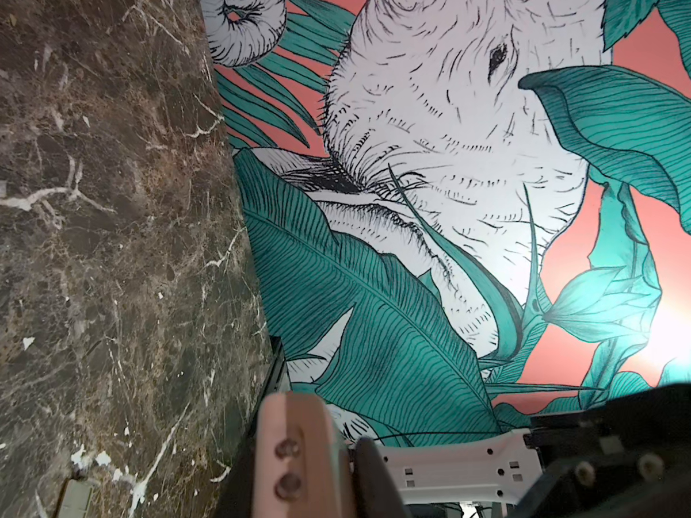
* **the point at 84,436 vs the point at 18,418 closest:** The point at 18,418
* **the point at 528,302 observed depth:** 76.8 centimetres
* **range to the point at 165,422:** 34.4 centimetres
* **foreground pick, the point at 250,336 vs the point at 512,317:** The point at 250,336
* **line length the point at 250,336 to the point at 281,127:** 35.4 centimetres
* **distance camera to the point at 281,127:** 69.5 centimetres
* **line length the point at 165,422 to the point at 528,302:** 66.0 centimetres
